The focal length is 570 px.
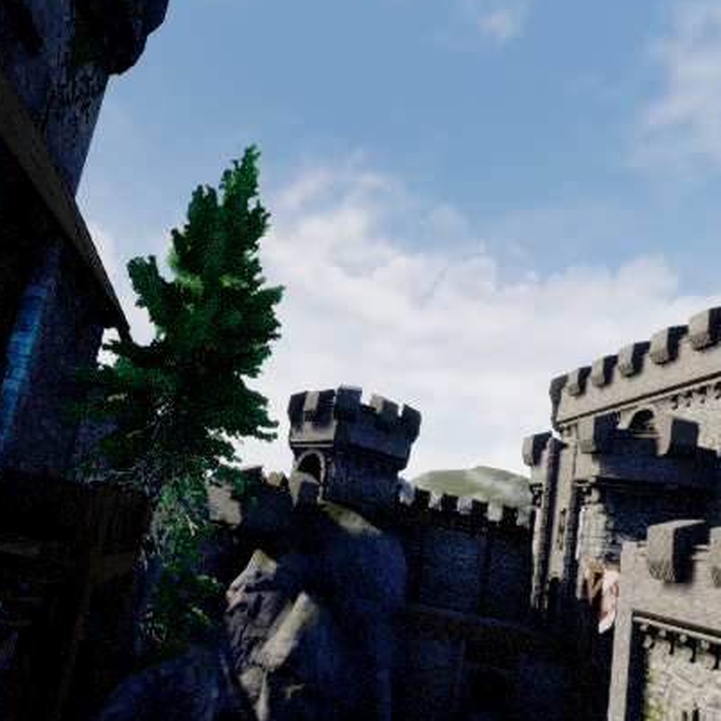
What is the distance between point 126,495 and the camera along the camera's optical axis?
8.88 metres

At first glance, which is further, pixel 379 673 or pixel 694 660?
pixel 379 673

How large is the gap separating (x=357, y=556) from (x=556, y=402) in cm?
2361

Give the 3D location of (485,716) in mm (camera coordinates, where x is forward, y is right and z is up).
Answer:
(30770, 6591, -19403)

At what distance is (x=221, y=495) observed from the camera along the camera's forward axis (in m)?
33.8

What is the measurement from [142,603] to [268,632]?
39.5 feet

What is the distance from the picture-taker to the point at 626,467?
102ft

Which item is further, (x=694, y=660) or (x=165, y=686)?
(x=694, y=660)

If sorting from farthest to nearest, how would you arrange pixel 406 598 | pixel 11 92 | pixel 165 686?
pixel 406 598
pixel 11 92
pixel 165 686

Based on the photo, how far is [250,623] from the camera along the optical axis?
26756mm

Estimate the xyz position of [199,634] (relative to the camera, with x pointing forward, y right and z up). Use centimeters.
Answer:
(2846, -858, -1465)

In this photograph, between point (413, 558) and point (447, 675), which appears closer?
point (447, 675)

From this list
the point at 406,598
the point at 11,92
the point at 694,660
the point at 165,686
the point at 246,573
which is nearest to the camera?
the point at 165,686

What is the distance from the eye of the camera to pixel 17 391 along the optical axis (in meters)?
10.1

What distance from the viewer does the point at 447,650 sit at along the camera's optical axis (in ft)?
95.2

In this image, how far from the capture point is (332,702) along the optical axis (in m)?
24.4

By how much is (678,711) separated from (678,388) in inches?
718

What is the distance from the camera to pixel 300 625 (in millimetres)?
26033

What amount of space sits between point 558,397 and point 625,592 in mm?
24053

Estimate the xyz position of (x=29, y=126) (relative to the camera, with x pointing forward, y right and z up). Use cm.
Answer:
(1203, -723, 505)

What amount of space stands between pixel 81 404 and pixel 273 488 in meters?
20.6

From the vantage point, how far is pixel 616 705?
74.1ft

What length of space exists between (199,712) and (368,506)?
2468 centimetres
